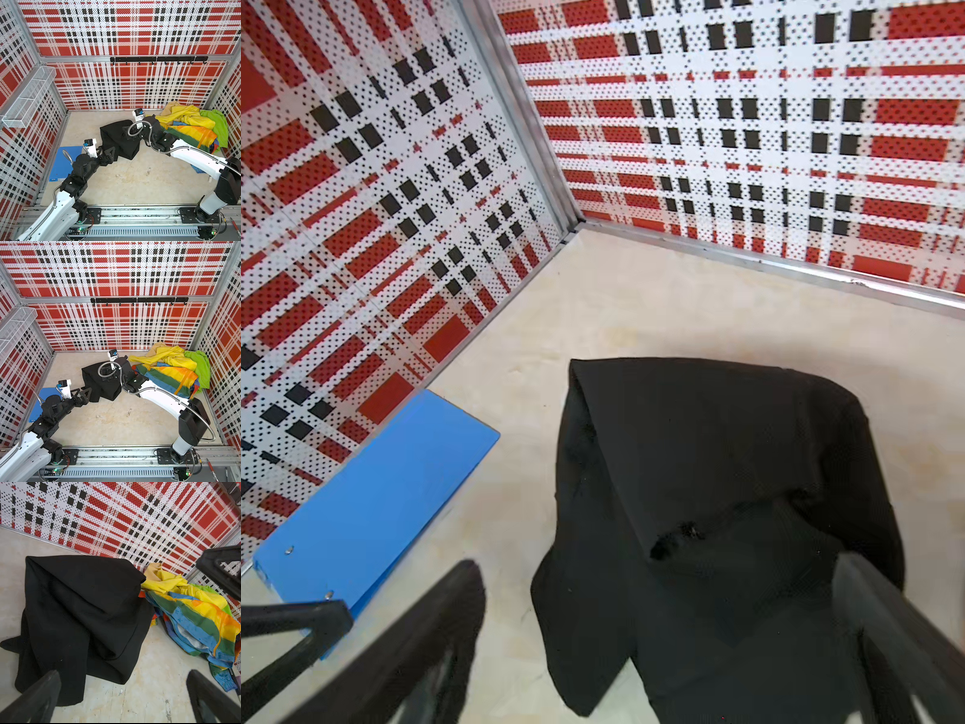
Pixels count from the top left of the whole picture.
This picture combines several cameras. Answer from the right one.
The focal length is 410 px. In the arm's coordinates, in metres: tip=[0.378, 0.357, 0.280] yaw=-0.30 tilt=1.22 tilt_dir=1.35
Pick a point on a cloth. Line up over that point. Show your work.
Cloth: pixel (710, 477)
Going straight down, the gripper lands at: (728, 678)
Gap right in the image ≈ 0.005 m, after correcting for the viewing angle (in raw pixels, the point is left of the landing spot)
Gap up in the image ≈ 0.075 m
Image right, in the arm's axes = (cos(yaw), sin(yaw)) = (cos(-0.30), sin(-0.30)) = (0.955, -0.296)
Image up, in the arm's axes = (-sin(yaw), cos(yaw)) = (0.296, 0.955)
Move = gap right × image right + gap up × image up = 0.005 × (0.955, -0.296) + 0.075 × (0.296, 0.955) = (0.027, 0.070) m
New position = tip + move = (0.378, 0.357) + (0.027, 0.070) = (0.405, 0.427) m
Length of the move = √(0.027² + 0.070²) = 0.075 m
Already lined up (within 0.02 m)? 0.075 ≥ 0.02, so no
